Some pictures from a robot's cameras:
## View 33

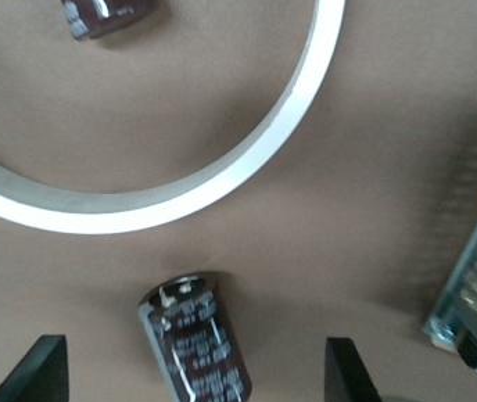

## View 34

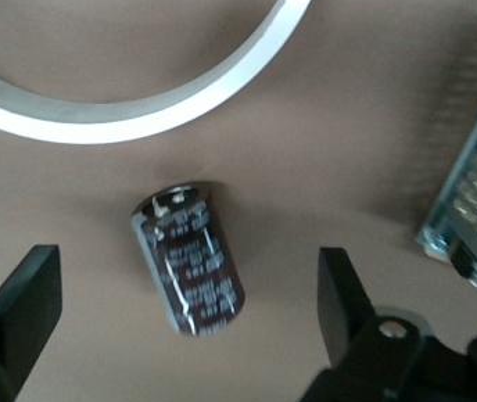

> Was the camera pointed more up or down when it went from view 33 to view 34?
Down
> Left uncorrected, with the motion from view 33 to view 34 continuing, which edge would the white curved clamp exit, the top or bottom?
Top
